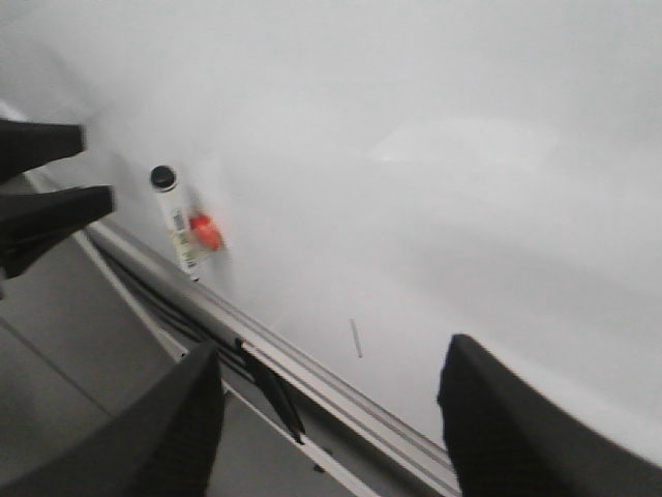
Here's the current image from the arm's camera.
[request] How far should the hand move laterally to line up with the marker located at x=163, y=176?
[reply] In the left-right direction, the marker located at x=163, y=176 is displaced from the claw by 0.099 meters left.
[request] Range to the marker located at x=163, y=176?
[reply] The depth of the marker located at x=163, y=176 is 0.302 meters.
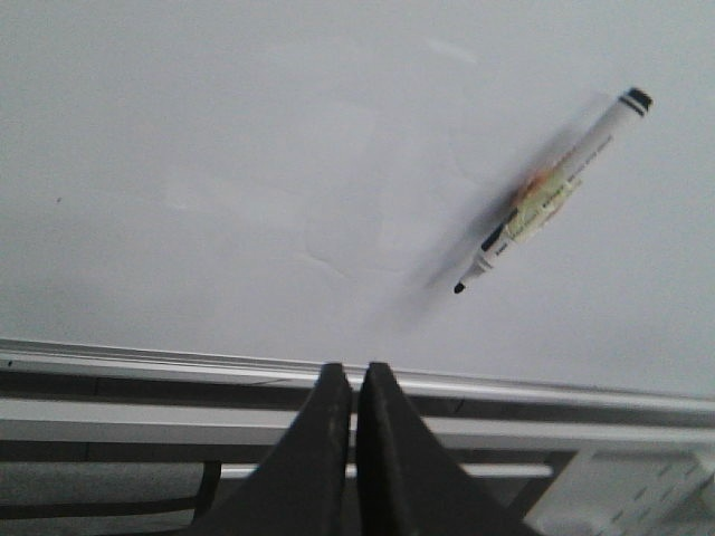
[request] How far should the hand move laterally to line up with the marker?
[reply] In the left-right direction, the marker is displaced from the claw by 0.096 meters right.
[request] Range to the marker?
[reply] The depth of the marker is 0.284 meters.
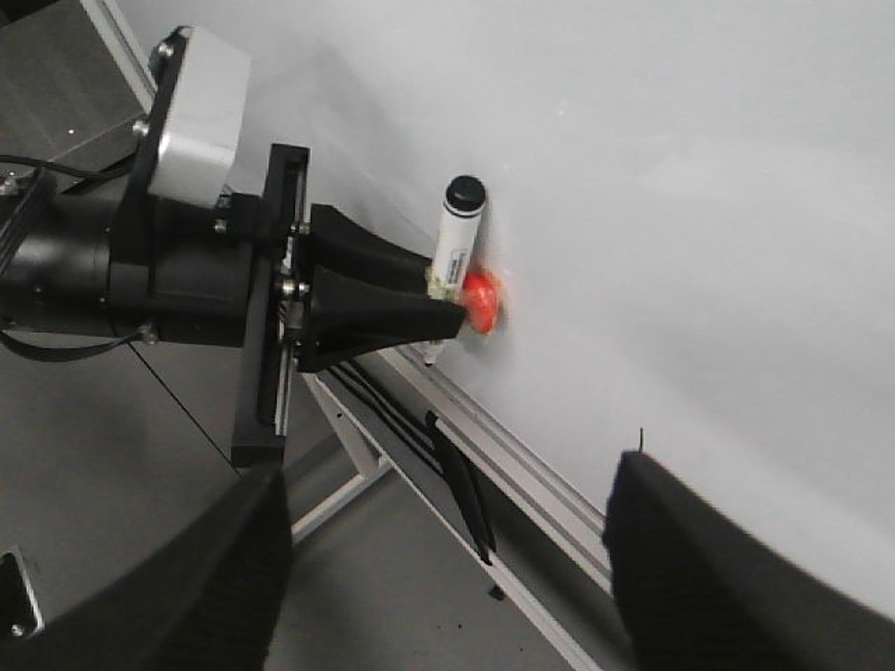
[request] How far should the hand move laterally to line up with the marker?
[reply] In the left-right direction, the marker is displaced from the claw by 0.006 meters right.
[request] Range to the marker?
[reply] The depth of the marker is 0.258 meters.
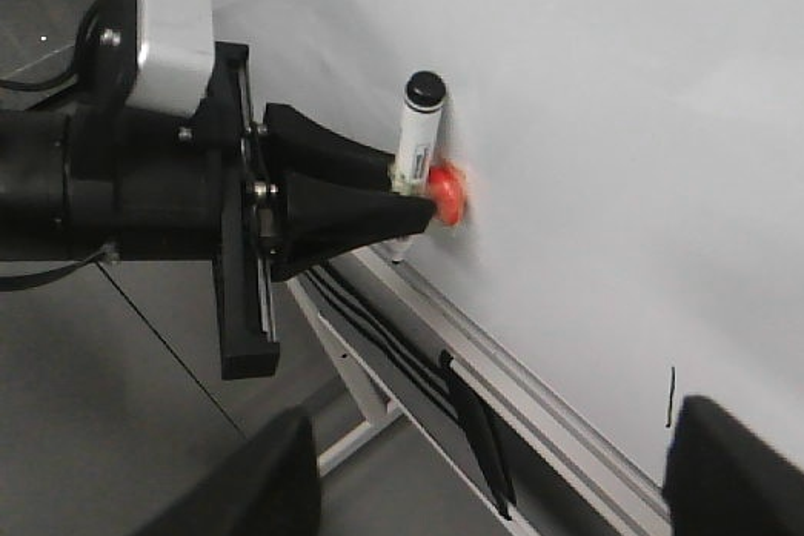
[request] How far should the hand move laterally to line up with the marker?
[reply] In the left-right direction, the marker is displaced from the claw by 0.026 meters left.
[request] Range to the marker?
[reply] The depth of the marker is 0.288 meters.
